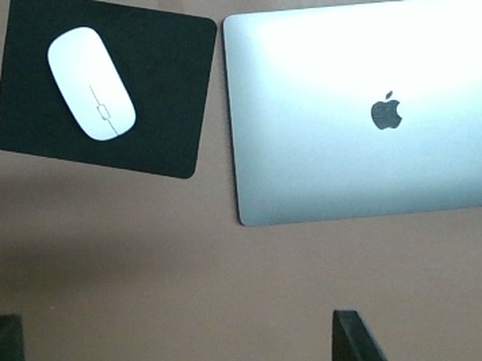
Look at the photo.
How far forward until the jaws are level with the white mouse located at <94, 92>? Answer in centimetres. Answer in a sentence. Along where the gripper points, the separation between its tips and the white mouse located at <94, 92> is 34.6 centimetres.
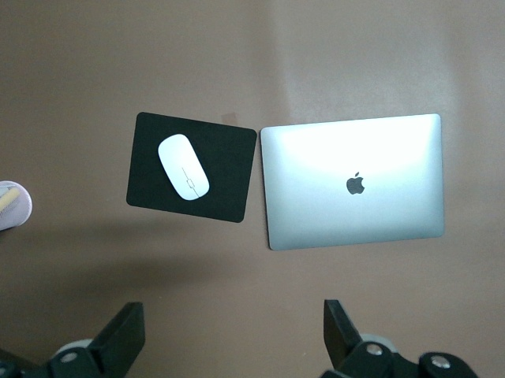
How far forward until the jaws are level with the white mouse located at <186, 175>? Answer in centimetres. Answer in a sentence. Along where the gripper points, the separation between its tips and the white mouse located at <186, 175> is 34.6 centimetres.
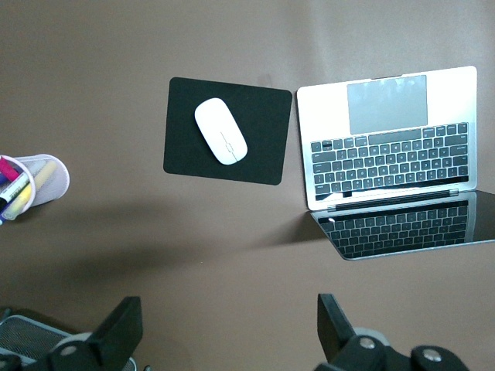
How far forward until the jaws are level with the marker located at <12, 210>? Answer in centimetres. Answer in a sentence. Along where the gripper points, the separation between its tips and the marker located at <12, 210> is 24.0 centimetres.
